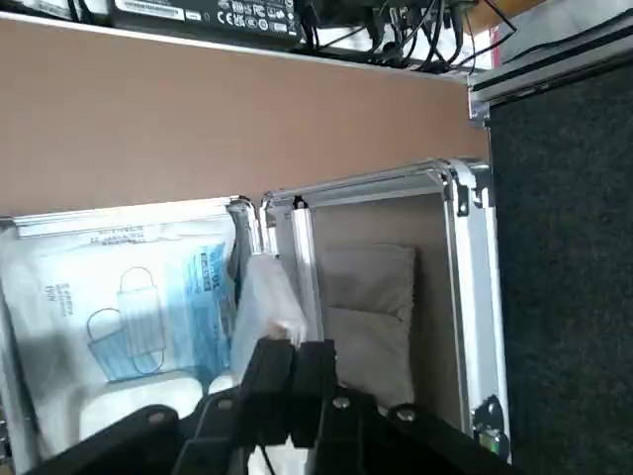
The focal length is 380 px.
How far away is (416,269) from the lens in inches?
8.31

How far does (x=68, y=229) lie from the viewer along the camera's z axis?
232mm

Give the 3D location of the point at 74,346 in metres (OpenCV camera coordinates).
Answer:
(-0.158, 0.068, 0.245)

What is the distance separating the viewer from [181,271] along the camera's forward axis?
0.273 m

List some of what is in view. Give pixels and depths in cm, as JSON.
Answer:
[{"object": "medical kit lid", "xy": [477, 298], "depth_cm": 16.3}]

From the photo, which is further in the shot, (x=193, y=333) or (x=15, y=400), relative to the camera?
(x=193, y=333)

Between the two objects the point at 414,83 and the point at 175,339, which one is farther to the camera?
the point at 414,83

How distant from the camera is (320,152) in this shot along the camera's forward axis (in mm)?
453

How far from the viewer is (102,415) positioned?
0.843 ft

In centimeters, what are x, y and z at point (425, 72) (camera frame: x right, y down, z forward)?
(15.2, -24.3, 54.6)

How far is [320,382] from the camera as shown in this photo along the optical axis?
0.116 m

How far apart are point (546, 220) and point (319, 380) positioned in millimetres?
623

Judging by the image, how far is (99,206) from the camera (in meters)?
0.332

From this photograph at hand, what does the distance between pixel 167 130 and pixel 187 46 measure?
0.285ft

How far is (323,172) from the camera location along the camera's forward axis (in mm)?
455

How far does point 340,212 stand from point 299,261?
0.055 meters

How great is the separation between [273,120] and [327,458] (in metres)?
0.389

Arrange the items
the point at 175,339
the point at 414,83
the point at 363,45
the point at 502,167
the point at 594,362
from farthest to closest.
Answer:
the point at 502,167 > the point at 594,362 > the point at 414,83 > the point at 363,45 > the point at 175,339
